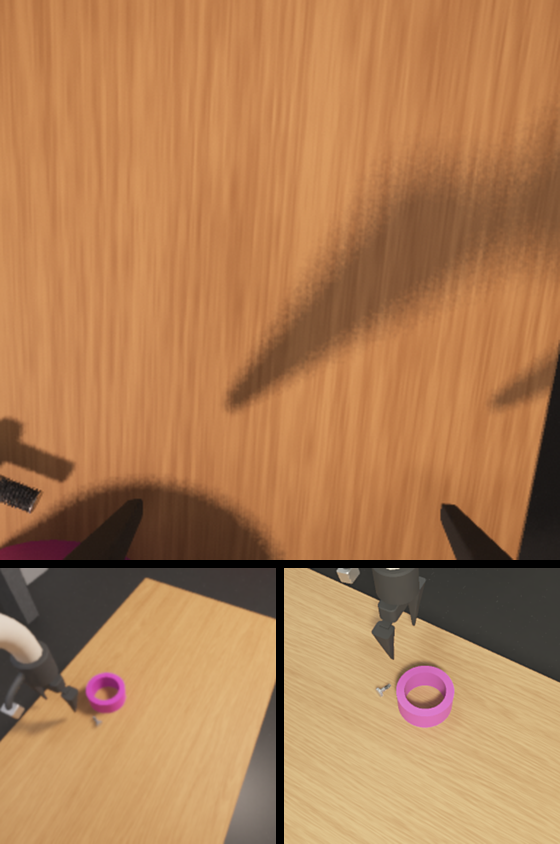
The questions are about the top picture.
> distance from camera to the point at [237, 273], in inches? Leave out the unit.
6.4
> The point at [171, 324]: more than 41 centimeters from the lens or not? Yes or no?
No.
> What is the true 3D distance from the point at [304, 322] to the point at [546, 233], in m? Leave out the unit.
0.085
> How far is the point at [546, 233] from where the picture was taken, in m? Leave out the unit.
0.158
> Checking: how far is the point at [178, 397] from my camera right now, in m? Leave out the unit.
0.171
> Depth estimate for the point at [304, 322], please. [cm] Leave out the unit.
16.5
